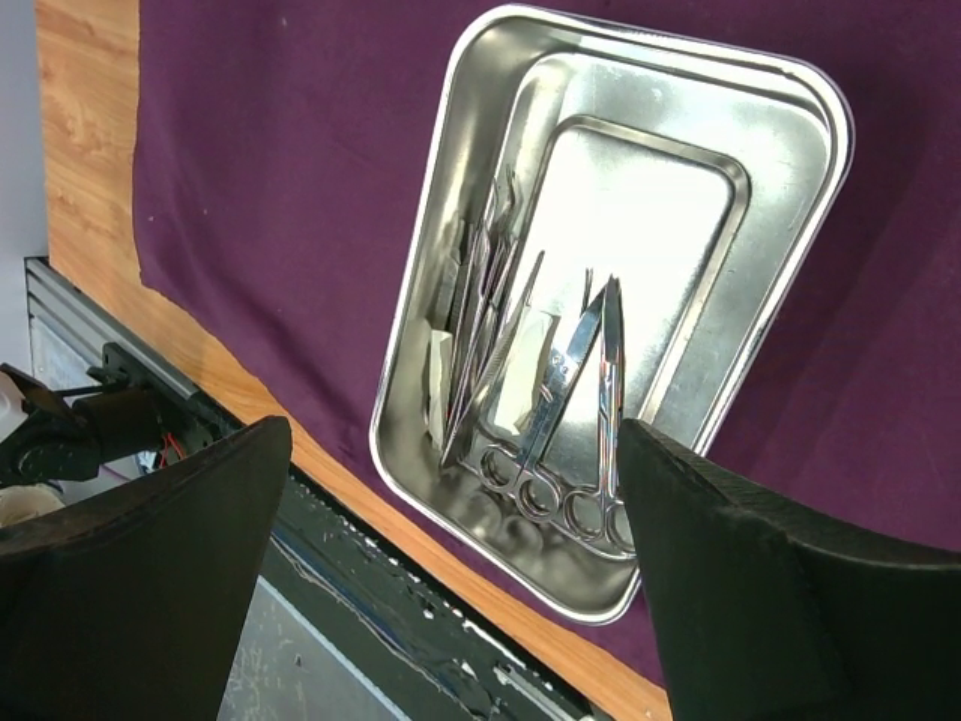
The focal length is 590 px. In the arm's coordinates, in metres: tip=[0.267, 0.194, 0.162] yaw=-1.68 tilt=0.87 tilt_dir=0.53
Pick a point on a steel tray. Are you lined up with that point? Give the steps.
Steel tray: at (647, 211)
Going straight down, the gripper lands at: (646, 345)
Offset right in the picture ~ -0.002 m
Offset up in the picture ~ 0.059 m
Picture right, in the arm's axes = (cos(yaw), sin(yaw)) = (cos(-1.68), sin(-1.68)) = (-0.109, -0.994)
Picture up, in the arm's axes = (-sin(yaw), cos(yaw)) = (0.994, -0.109)
Move = offset right * picture right + offset up * picture up = -0.002 * (-0.109, -0.994) + 0.059 * (0.994, -0.109) = (0.059, -0.004) m
New position = tip + move = (0.267, 0.194) + (0.059, -0.004) = (0.326, 0.190) m
Distance to move = sqrt(0.059**2 + (-0.004)**2) = 0.059 m
Lined up (within 0.02 m)? 0.059 >= 0.02, so no
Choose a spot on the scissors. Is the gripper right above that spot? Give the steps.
Scissors: at (605, 361)
Going straight down, the gripper lands at: (646, 345)
Offset right in the picture ~ -0.018 m
Offset up in the picture ~ -0.010 m
Picture right, in the arm's axes = (cos(yaw), sin(yaw)) = (cos(-1.68), sin(-1.68)) = (-0.109, -0.994)
Picture up, in the arm's axes = (-sin(yaw), cos(yaw)) = (0.994, -0.109)
Move = offset right * picture right + offset up * picture up = -0.018 * (-0.109, -0.994) + (-0.010) * (0.994, -0.109) = (-0.008, 0.019) m
New position = tip + move = (0.267, 0.194) + (-0.008, 0.019) = (0.259, 0.213) m
Distance to move = sqrt((-0.008)**2 + 0.019**2) = 0.021 m
Lined up (within 0.02 m)? 0.021 >= 0.02, so no
